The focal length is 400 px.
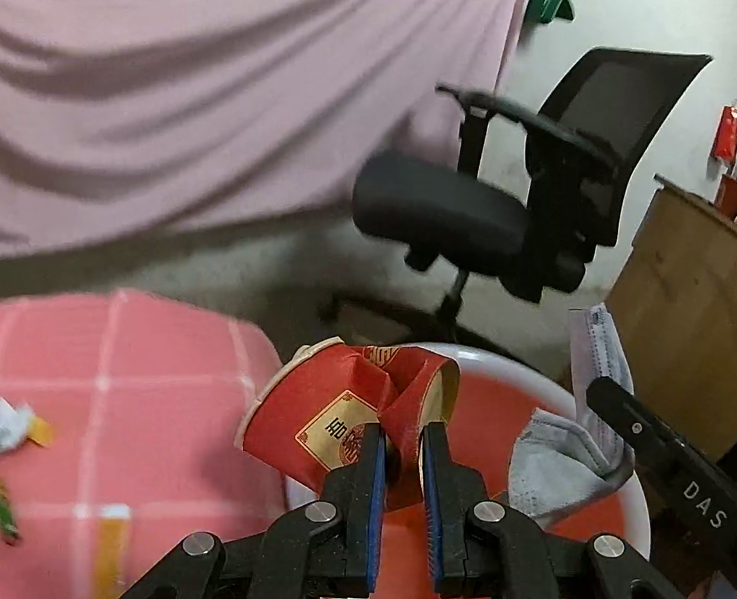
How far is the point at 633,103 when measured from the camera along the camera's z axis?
0.54 meters

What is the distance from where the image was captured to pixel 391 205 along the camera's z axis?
2.043 feet

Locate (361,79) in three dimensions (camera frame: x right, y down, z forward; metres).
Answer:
(-0.026, -0.539, 0.860)

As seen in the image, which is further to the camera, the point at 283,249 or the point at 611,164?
the point at 283,249

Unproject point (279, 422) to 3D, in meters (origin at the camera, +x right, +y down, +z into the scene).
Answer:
(-0.032, 0.042, 0.131)

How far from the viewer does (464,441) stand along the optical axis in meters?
0.34

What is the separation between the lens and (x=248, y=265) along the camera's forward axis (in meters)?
1.11

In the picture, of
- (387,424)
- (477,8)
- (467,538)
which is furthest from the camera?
(477,8)

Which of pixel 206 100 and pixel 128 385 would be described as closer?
pixel 128 385

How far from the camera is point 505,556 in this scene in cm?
5.6

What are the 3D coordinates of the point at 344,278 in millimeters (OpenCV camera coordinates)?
(-77, -68, 1264)

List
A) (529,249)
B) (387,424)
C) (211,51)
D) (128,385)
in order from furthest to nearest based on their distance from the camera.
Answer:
(211,51), (529,249), (128,385), (387,424)

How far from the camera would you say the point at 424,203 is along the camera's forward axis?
26.47 inches

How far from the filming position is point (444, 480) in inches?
3.40

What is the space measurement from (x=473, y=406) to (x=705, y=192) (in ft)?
9.10

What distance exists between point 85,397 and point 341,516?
248mm

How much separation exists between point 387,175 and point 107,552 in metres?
0.78

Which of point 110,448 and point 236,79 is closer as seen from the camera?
point 110,448

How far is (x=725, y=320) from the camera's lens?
438mm

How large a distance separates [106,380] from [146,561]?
14.3cm

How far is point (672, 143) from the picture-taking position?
1.48m

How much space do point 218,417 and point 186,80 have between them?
0.79 meters

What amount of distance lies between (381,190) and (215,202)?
45.5cm
